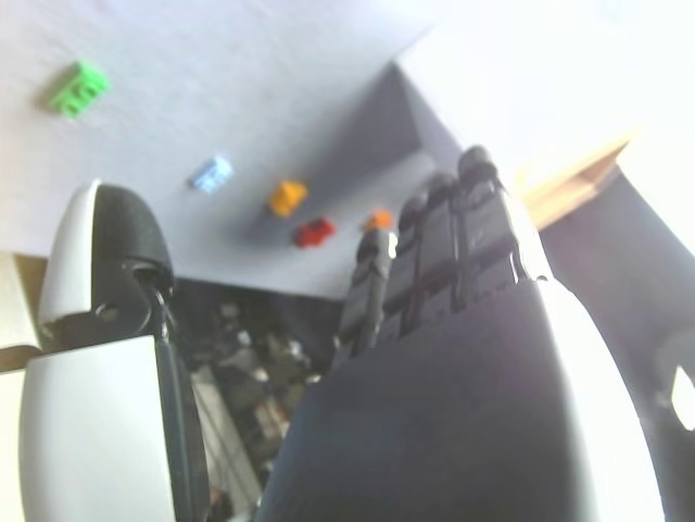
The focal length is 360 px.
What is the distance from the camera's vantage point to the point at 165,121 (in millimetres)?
260

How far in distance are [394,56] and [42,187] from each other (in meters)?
0.296

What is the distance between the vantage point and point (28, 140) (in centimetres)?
22.2

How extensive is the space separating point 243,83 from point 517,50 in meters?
0.216

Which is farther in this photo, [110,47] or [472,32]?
[472,32]

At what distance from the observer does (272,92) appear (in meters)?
0.285

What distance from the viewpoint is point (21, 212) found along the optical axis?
26.2 cm

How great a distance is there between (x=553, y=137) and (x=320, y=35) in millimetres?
189

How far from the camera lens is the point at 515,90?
281 mm

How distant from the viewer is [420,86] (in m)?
0.304

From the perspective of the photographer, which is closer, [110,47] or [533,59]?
[110,47]

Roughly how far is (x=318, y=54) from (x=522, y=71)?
0.161 m

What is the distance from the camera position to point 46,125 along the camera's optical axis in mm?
220

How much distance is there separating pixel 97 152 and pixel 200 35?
0.375 feet

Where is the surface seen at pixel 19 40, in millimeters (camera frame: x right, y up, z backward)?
(-183, 123, -177)

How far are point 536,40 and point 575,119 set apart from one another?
74 mm

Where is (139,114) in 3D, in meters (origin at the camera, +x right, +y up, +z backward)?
(-0.161, 0.113, -0.246)

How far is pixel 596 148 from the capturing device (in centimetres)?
26.0

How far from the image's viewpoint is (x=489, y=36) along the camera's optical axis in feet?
0.960

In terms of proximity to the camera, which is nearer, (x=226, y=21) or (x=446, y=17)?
(x=226, y=21)

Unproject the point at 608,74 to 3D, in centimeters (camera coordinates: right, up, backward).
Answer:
(17.8, 15.3, -26.5)
